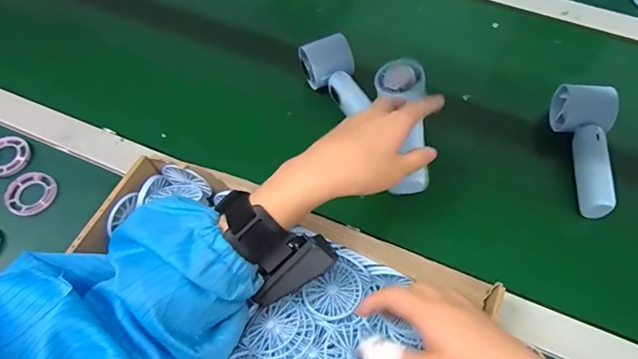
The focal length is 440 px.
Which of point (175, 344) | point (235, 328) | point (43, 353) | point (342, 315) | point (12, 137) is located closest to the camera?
point (43, 353)

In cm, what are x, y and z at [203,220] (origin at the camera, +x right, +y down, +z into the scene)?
(-8.3, 3.1, 32.8)

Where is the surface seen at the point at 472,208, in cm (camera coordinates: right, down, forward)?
(20.8, 4.0, 57.7)

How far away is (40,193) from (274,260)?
1.047ft

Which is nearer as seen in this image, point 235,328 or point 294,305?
point 235,328

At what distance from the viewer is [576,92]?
48.4cm

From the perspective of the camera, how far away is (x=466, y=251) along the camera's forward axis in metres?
0.570

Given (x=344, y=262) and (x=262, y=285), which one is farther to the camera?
(x=344, y=262)

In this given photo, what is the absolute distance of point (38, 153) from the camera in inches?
20.85

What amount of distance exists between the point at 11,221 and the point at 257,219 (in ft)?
1.085

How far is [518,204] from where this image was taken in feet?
1.813

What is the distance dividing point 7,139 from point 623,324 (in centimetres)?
71.5

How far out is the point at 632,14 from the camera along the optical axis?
0.595 m

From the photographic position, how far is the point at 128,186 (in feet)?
1.375

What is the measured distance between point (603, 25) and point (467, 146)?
0.258 m

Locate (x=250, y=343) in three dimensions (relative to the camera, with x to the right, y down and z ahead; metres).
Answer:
(-0.055, 0.136, 0.359)

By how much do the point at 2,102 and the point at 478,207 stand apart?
597 millimetres

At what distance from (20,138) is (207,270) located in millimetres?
366

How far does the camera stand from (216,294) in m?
0.309

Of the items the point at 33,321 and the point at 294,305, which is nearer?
the point at 33,321

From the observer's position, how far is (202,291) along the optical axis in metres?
0.307

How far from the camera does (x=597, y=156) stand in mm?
442

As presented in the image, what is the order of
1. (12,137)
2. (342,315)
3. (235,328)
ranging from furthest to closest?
(12,137) > (342,315) > (235,328)
